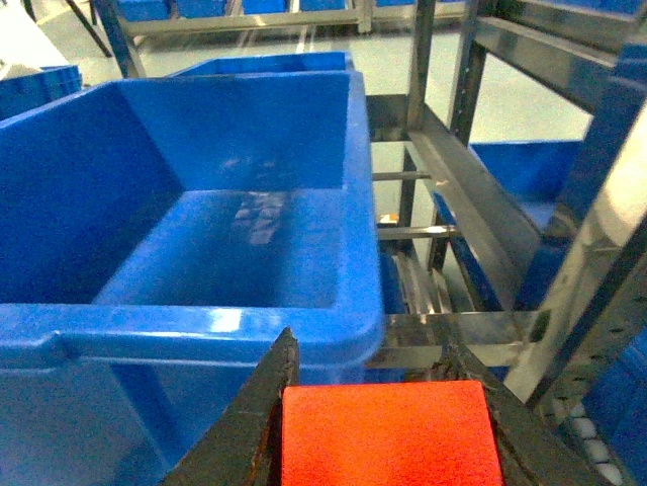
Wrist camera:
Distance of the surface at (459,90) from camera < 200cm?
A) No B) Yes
B)
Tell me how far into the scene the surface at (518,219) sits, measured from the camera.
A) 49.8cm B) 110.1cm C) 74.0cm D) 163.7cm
A)
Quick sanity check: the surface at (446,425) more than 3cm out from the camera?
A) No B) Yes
B)
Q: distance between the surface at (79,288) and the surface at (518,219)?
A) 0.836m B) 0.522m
B)
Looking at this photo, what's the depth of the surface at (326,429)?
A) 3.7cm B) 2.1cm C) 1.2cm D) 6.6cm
D)
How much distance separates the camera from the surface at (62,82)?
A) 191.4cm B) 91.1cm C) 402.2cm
B)
